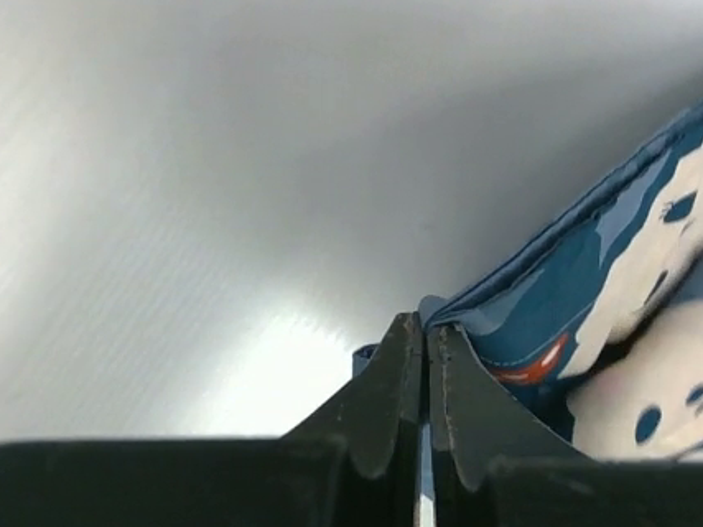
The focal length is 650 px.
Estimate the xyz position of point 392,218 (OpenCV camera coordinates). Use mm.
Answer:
(17, -19, 266)

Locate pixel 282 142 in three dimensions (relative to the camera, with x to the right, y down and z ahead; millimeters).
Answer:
(-26, -46, 245)

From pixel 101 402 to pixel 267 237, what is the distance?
8.7 cm

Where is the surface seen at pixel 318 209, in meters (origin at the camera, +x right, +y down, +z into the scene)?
(-0.012, -0.021, 0.256)

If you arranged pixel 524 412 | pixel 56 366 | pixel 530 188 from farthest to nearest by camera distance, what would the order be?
pixel 530 188, pixel 56 366, pixel 524 412

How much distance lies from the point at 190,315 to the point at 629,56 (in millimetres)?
221

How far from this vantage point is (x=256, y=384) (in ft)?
0.88

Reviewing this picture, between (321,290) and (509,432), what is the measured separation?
18.9 cm

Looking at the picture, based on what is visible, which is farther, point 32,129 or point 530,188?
point 530,188

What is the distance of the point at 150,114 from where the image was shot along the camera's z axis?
230 mm

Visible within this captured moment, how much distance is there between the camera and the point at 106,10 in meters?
0.22

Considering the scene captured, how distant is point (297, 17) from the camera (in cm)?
23.4

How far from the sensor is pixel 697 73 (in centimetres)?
29.1

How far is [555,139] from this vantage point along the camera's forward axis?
0.28 metres

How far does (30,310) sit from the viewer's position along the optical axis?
0.24 metres

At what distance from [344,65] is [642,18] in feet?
0.47

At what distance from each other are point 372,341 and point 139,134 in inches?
4.89

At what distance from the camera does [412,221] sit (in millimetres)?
269

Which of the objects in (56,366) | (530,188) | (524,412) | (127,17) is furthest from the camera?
(530,188)

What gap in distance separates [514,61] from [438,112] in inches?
1.59

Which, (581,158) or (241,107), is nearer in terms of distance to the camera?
(241,107)

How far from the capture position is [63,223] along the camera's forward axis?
9.15 inches

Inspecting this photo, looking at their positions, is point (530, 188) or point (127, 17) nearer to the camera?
point (127, 17)
